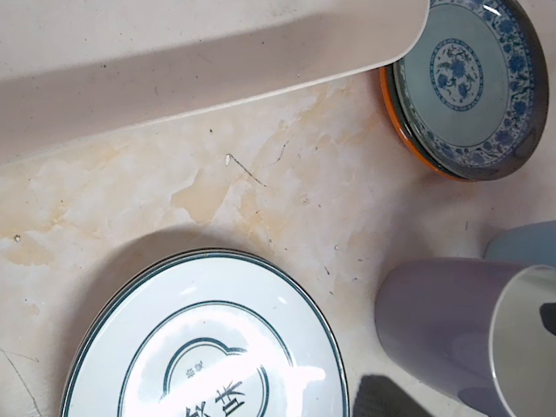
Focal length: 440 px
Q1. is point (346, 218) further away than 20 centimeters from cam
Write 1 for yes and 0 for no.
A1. 1

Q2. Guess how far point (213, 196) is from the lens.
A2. Looks like 29.6 centimeters.

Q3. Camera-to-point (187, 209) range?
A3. About 28.6 centimeters from the camera.

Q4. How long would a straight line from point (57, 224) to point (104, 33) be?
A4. That's roughly 11.6 centimeters.

